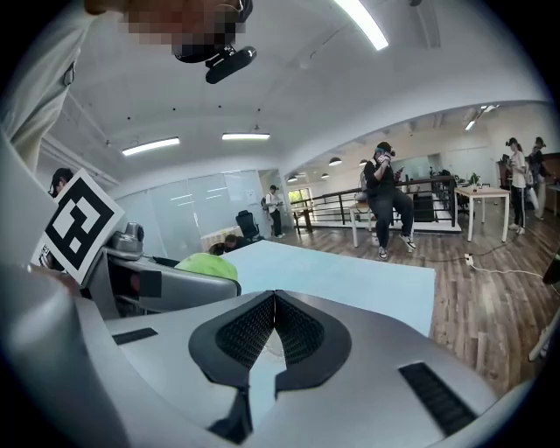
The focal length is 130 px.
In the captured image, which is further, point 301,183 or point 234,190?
point 301,183

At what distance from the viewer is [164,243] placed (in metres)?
2.615

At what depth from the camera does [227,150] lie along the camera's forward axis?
133.12 inches

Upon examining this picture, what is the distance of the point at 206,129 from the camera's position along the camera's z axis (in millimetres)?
2688

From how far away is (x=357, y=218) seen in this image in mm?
3556

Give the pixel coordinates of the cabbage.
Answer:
(207, 266)

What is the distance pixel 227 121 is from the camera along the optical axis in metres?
2.675

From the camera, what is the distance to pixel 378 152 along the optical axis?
4.484 ft

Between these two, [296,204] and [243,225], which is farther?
[296,204]

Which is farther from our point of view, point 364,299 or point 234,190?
point 234,190

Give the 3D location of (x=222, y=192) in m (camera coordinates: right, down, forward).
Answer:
(-1.546, -0.888, 3.384)

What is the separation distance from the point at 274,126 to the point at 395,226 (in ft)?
13.259

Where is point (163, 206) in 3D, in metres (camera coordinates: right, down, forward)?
(-2.828, -0.432, 2.594)

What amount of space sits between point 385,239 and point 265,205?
3.111 m

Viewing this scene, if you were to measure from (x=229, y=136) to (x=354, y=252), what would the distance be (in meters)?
3.210

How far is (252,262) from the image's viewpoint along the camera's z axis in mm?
766

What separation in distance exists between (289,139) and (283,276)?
4.315m

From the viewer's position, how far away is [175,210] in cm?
275.6
